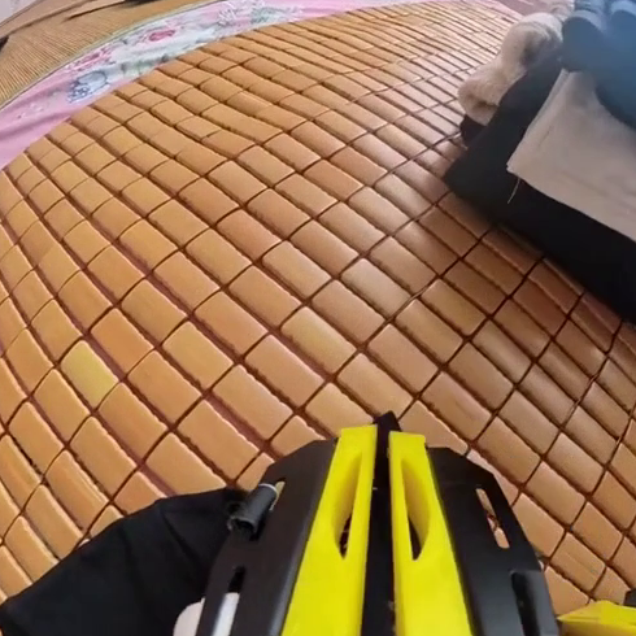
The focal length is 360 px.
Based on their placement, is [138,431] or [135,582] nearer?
[135,582]

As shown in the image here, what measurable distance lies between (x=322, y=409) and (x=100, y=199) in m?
0.208

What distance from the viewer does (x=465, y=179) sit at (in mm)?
234

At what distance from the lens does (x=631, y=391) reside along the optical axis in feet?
0.614

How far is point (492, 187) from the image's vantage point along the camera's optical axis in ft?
0.726

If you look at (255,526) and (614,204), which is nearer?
(255,526)

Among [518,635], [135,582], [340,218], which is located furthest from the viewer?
[340,218]

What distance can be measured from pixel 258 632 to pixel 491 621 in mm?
45

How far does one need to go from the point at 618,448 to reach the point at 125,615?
0.975ft

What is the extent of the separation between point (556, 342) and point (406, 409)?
113mm

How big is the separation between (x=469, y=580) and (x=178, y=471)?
14.2 centimetres

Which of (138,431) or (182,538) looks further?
(138,431)

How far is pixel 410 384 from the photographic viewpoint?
0.181m

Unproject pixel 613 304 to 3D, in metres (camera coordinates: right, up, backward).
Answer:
(0.208, 0.024, -0.211)

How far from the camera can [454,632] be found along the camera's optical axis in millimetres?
45

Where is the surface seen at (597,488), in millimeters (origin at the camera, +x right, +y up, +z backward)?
(166, -92, -156)

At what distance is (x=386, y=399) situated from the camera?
0.581 feet

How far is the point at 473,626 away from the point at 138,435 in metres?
0.166

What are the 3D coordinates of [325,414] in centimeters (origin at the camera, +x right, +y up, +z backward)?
(0.3, -4.6, -17.2)

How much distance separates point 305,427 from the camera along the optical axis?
16.9 cm

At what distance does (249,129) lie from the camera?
26.3cm

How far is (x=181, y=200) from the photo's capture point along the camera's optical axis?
22.9cm

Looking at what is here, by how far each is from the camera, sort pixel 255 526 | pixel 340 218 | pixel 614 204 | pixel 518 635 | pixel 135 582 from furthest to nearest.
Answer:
pixel 340 218
pixel 614 204
pixel 135 582
pixel 255 526
pixel 518 635
